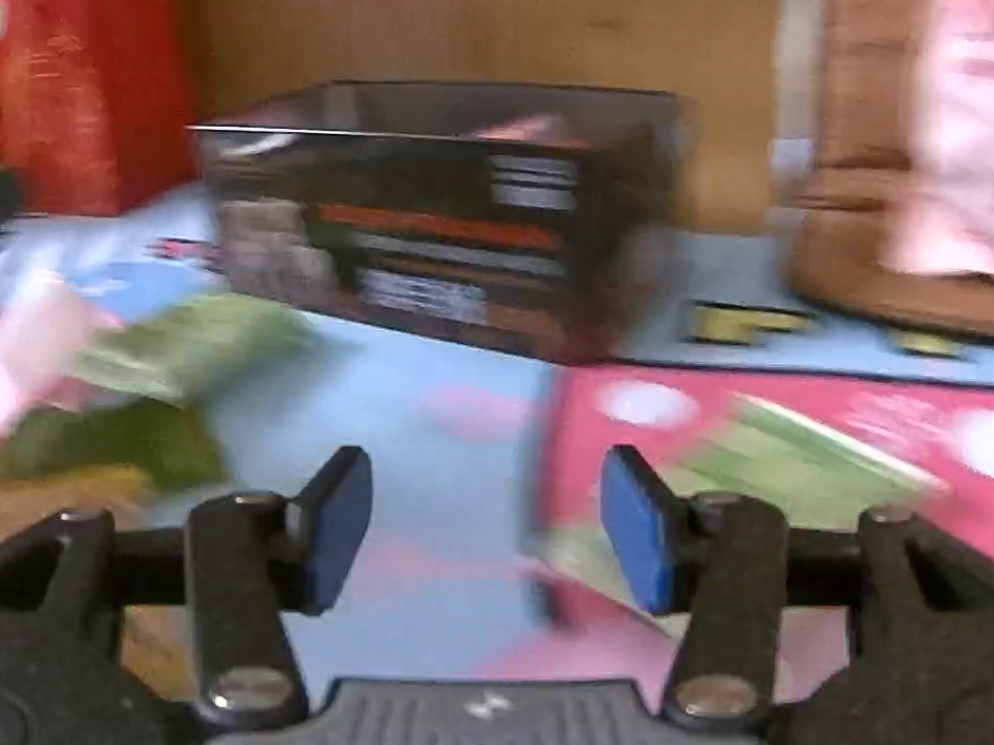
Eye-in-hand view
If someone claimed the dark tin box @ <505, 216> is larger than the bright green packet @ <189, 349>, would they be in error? no
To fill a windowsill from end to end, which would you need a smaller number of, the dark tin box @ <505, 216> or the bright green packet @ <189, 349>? the dark tin box
